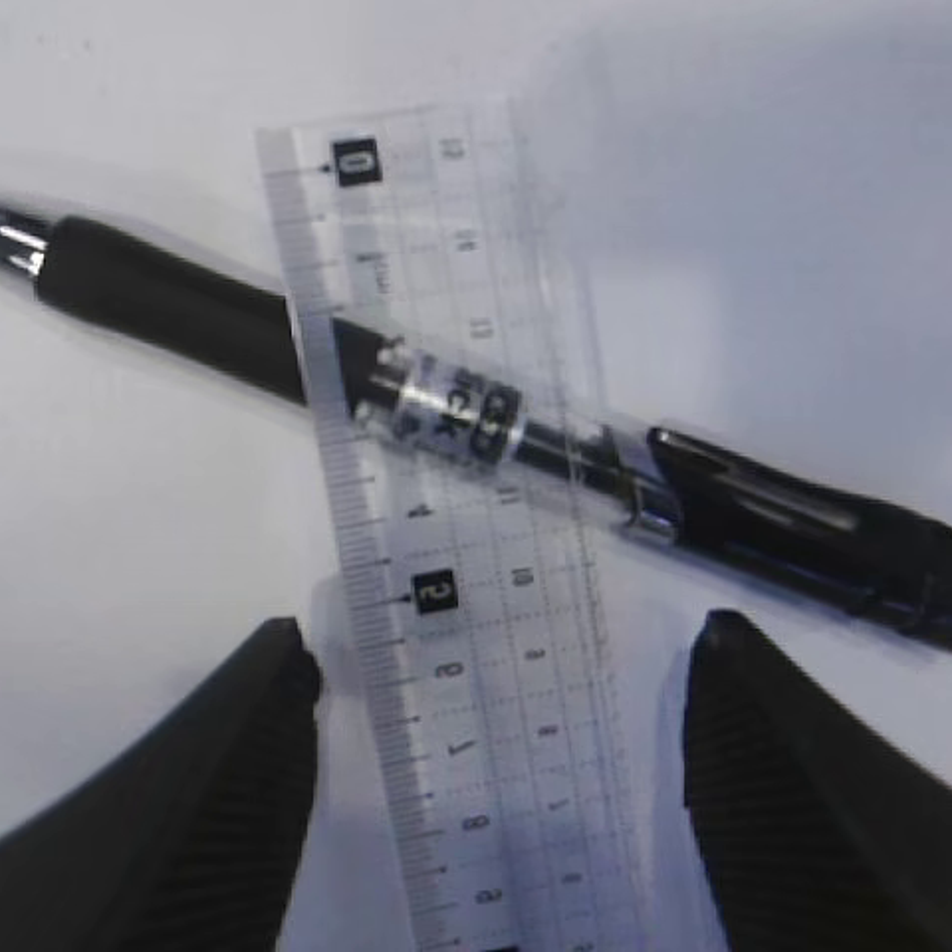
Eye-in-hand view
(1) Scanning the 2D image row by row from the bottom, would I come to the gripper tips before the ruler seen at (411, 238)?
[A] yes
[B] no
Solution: [A]
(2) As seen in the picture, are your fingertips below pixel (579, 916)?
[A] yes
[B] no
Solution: [B]
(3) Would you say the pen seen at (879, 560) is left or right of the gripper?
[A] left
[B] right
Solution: [B]
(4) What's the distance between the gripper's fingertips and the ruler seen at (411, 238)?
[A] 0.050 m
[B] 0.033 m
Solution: [A]
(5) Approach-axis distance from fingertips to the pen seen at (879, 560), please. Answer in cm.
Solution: 0.8 cm
